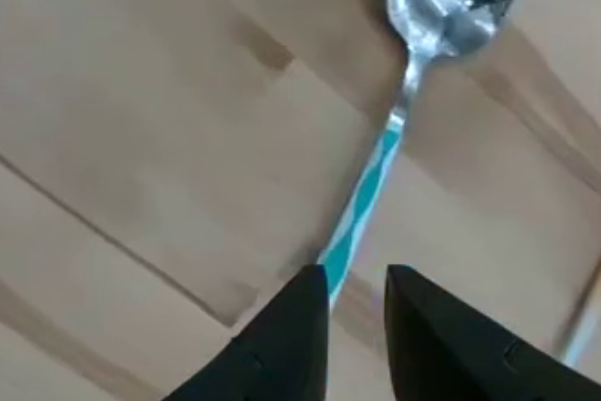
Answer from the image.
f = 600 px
Looking through the wrist camera, the vertical separation between the gripper's forward line and the shiny-bowled metal spoon at [434, 26] is 1.5 in up.
Counting only the direction the gripper points, the shiny-bowled metal spoon at [434, 26] is ahead of the jaw tips by 4.0 in.
Measured against the claw, the shiny-bowled metal spoon at [434, 26] lies right.
